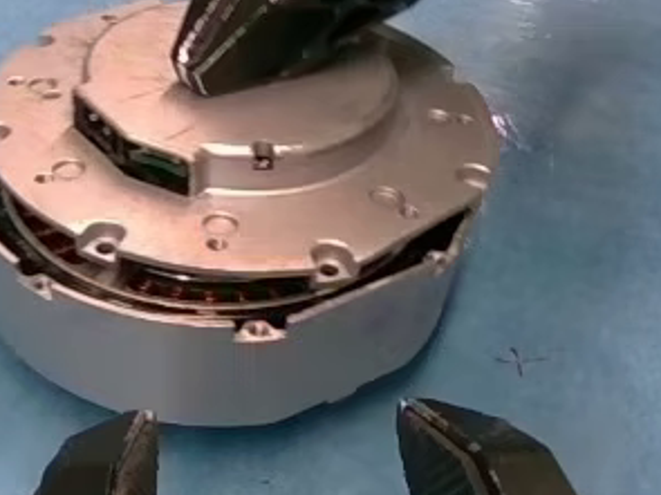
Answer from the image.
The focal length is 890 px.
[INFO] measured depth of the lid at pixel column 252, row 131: 141 mm
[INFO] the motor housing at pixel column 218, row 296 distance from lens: 130 mm
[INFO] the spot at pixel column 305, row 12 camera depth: 142 mm
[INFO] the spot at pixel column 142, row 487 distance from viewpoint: 82 mm
